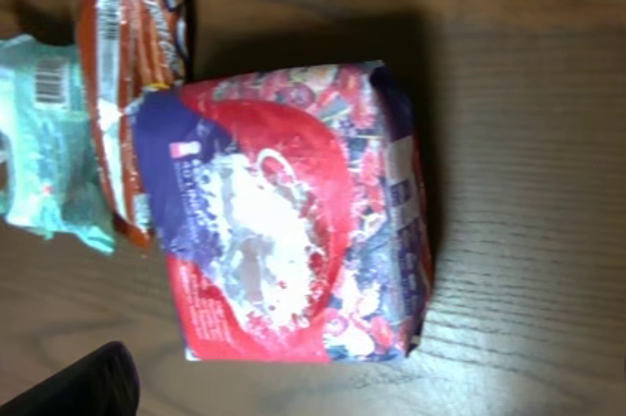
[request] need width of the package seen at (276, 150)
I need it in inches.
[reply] ~4.7 inches.
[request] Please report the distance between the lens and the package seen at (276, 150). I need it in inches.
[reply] ~7.6 inches.
